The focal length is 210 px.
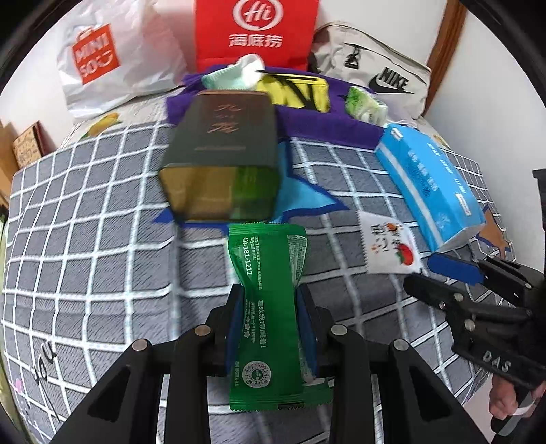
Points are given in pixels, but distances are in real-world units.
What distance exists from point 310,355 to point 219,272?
8.7cm

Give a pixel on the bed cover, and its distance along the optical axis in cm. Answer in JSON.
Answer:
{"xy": [102, 239], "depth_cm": 14.0}

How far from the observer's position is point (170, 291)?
4.75 inches

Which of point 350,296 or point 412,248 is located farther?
point 412,248

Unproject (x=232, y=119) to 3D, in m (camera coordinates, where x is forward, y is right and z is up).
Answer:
(0.136, -0.028, 0.087)

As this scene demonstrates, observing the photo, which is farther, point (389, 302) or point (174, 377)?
point (389, 302)

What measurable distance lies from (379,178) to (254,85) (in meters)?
0.199

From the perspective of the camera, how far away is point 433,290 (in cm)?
10.7

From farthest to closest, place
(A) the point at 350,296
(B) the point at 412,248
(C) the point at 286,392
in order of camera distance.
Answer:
(B) the point at 412,248
(A) the point at 350,296
(C) the point at 286,392

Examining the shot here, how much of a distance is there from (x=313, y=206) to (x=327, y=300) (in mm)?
83

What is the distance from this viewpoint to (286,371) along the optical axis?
0.091 metres

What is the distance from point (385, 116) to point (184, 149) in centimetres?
28.6

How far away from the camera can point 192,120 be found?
0.133m

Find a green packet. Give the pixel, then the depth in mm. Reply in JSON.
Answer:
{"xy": [269, 308], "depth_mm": 111}

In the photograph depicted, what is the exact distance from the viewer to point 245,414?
0.297 ft

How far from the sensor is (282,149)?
216 mm

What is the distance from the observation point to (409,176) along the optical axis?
192 mm

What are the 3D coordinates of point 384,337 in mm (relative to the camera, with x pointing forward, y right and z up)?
(130, 88, -77)

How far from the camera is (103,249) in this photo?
13.6 centimetres
